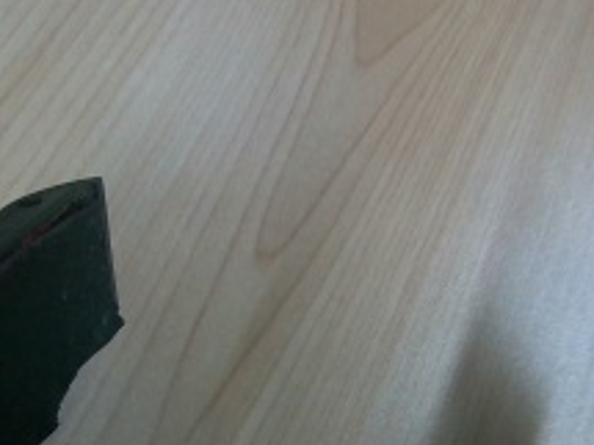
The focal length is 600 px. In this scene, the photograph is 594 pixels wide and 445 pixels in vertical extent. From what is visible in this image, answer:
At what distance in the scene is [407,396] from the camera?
0.128m

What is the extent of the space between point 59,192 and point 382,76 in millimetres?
96

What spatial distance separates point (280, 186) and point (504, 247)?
0.055 m

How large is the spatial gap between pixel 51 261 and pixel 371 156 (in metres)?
0.089

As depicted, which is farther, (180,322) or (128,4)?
(128,4)

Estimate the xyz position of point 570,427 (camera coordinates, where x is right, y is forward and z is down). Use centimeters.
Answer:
(5.8, 12.4, 4.3)

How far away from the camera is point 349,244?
0.461ft

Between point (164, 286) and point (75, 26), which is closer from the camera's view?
point (164, 286)

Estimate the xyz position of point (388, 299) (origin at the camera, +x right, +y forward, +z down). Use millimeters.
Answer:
(21, 135, 17)

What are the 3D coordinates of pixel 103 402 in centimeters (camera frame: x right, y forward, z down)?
(-4.0, 13.1, 3.7)

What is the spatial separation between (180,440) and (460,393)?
59 millimetres

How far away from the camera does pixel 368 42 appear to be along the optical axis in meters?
0.160

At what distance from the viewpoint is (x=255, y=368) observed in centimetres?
13.2

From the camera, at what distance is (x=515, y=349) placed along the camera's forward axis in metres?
0.130

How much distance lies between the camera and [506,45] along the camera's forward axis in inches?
6.24

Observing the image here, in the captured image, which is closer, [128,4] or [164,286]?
[164,286]

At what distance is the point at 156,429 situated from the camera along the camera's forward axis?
0.128m

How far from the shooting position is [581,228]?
0.139 metres

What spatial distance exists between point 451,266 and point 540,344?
0.025 m

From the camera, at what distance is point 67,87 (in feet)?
0.521

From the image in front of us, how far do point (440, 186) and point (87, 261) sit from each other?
0.089 meters
